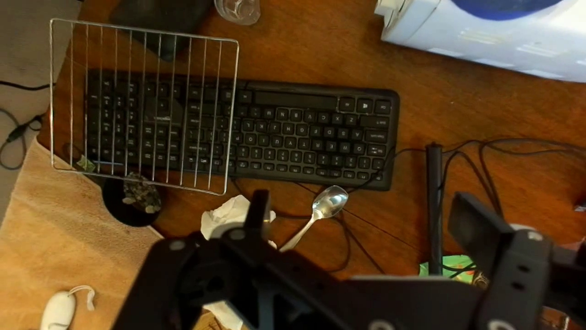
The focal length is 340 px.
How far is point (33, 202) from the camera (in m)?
0.546
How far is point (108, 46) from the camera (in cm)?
48.7
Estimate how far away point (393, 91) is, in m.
0.445
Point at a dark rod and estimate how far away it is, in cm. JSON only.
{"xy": [432, 148], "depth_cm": 41.3}
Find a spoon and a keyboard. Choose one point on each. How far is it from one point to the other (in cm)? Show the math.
Spoon: pixel (330, 200), depth ≈ 45.9 cm
Keyboard: pixel (314, 132), depth ≈ 45.5 cm
Difference in the image plane ≈ 9.6 cm
Depth difference = 45.9 - 45.5 = 0.4 cm
Total distance = √(difference in the image plane² + depth difference²) = √(9.6² + 0.4²) = 9.6 cm
